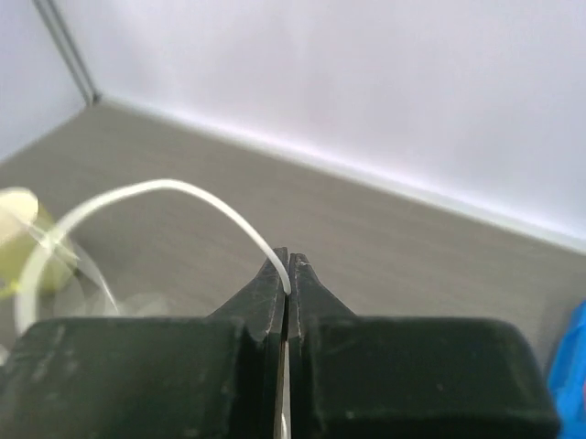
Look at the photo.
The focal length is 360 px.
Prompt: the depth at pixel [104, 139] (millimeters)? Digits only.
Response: 652

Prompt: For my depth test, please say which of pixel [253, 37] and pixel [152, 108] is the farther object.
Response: pixel [152, 108]

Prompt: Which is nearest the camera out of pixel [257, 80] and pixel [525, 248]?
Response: pixel [525, 248]

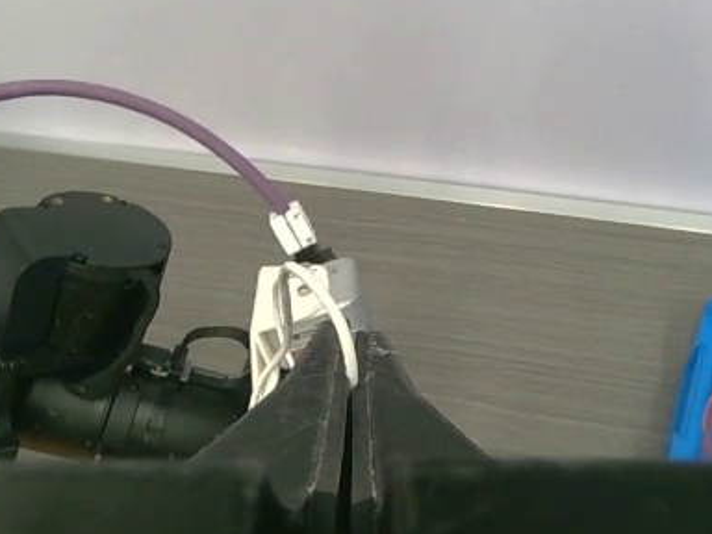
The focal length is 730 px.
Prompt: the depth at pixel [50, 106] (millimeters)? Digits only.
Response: 775

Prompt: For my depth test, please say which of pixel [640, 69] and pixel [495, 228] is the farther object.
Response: pixel [495, 228]

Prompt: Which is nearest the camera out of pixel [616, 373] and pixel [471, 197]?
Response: pixel [616, 373]

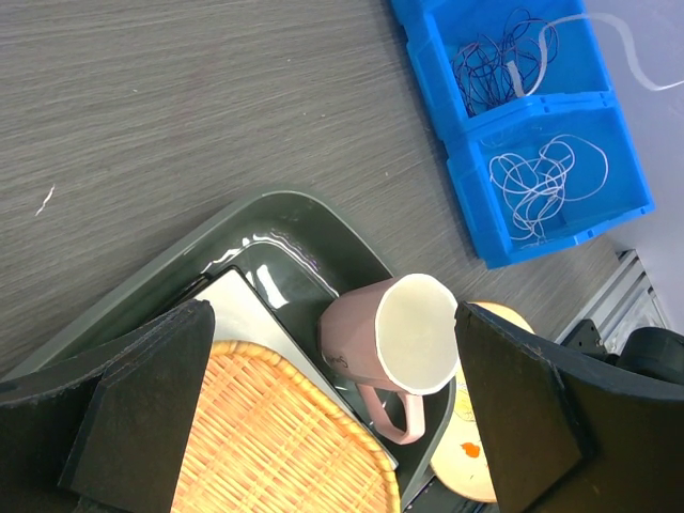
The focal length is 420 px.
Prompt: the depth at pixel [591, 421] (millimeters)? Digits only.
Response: 70

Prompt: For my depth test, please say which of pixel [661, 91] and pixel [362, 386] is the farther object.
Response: pixel [661, 91]

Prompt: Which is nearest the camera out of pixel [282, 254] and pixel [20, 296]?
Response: pixel [20, 296]

